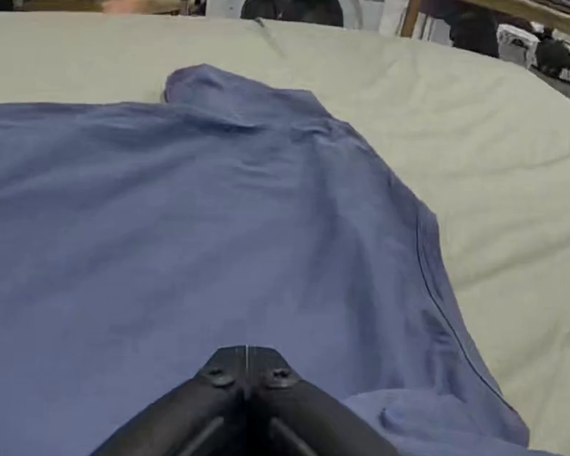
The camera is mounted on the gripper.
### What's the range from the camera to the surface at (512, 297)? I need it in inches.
I'd estimate 11.7in.

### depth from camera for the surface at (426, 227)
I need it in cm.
32.9cm, roughly.

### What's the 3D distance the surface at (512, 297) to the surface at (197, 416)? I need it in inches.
11.6in or so.

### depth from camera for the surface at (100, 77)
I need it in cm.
48.7cm, roughly.

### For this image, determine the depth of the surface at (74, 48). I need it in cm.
Close to 57.3cm.

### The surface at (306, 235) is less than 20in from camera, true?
Yep

